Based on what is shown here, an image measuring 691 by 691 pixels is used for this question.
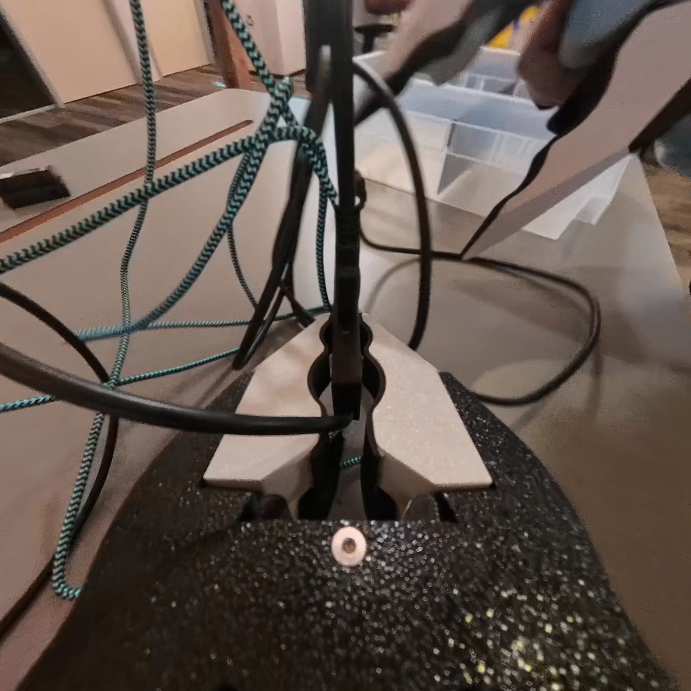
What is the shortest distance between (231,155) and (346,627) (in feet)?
0.383

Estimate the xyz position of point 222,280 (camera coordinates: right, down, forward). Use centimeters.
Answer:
(-10.6, -5.6, 24.9)

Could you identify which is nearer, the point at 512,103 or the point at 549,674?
the point at 549,674

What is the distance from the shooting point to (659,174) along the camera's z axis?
6.756ft

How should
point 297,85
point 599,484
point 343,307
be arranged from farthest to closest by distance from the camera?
1. point 297,85
2. point 599,484
3. point 343,307

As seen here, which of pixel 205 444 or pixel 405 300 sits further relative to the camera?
pixel 405 300

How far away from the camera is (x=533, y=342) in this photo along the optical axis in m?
0.213

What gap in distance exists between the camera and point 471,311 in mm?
231

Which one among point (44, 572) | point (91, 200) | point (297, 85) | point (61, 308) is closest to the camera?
point (44, 572)

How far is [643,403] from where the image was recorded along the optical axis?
7.20 inches

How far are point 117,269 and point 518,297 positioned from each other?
347 millimetres

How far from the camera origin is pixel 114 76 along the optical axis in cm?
304.6

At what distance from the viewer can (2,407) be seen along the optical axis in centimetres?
15.0

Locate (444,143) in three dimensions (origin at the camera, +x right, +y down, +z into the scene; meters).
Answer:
(0.098, -0.200, 0.287)

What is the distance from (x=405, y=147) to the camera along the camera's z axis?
12.5 centimetres

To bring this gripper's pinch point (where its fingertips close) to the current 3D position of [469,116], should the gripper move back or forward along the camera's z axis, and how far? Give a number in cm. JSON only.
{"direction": "forward", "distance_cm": 10.8}

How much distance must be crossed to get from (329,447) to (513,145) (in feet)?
0.977

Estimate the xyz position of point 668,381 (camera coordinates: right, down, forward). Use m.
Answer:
(0.215, 0.024, 0.193)

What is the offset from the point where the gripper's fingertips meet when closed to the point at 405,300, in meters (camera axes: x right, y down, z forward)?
(0.049, -0.022, 0.085)

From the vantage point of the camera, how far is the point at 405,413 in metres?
0.081

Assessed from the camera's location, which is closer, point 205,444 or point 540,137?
point 205,444

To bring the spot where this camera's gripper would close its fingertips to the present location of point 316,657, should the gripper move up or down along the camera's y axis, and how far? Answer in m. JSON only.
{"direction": "down", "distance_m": 0.057}

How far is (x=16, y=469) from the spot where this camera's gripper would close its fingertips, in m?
0.194

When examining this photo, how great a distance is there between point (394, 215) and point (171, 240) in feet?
0.755

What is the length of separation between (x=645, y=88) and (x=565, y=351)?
5.99 inches

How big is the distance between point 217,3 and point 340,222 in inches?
150.50

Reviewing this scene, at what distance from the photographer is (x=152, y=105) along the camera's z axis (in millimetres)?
166
